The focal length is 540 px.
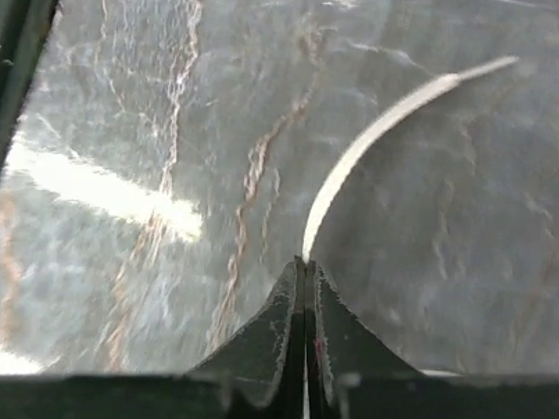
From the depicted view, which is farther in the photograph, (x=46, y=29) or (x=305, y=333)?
(x=46, y=29)

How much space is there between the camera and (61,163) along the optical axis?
6.04 inches

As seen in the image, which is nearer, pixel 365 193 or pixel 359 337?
pixel 359 337

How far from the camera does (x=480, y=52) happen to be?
0.486 feet

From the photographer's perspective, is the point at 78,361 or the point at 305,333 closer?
the point at 305,333

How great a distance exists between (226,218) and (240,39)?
0.164ft

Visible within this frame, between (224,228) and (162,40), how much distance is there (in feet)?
0.177

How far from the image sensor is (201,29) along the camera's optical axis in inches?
5.74

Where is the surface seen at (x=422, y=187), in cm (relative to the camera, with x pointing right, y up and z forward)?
(4.2, 0.6, 15.7)

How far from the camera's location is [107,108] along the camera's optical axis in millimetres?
150

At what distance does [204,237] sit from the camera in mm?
159

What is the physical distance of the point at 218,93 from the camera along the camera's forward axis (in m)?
0.150

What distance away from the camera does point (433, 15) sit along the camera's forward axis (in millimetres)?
146

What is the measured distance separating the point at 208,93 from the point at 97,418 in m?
0.125

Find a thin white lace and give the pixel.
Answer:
(380, 126)

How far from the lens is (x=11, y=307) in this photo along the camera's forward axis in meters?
0.163

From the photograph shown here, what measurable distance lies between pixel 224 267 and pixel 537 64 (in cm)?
10.8

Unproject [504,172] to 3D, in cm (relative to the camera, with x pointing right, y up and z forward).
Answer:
(6.7, 1.1, 15.6)
